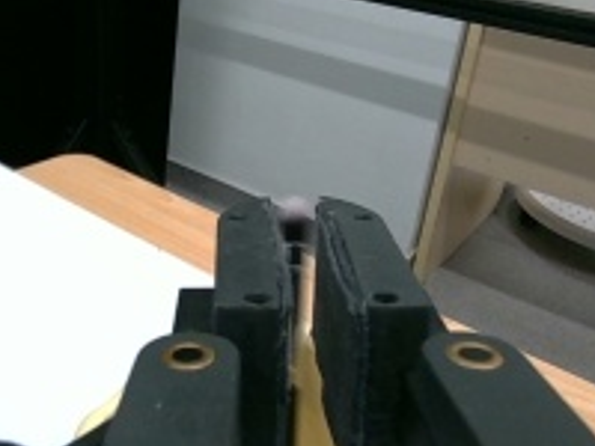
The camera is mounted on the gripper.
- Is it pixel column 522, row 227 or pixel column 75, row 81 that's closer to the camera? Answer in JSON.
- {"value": "pixel column 75, row 81"}
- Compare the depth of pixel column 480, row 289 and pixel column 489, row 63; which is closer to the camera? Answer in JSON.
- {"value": "pixel column 489, row 63"}
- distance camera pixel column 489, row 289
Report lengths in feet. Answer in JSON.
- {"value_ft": 5.3}
